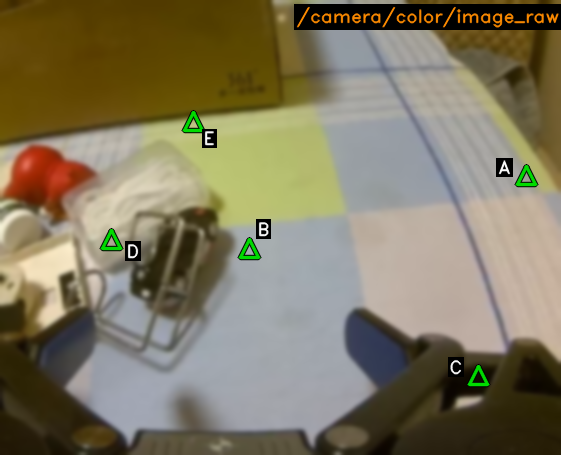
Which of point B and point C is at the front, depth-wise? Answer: point C
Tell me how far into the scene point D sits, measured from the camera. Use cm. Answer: 23.8
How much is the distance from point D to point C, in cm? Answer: 21.2
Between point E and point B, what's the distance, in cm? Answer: 14.2
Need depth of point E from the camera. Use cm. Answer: 34.1
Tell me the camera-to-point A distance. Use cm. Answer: 27.6
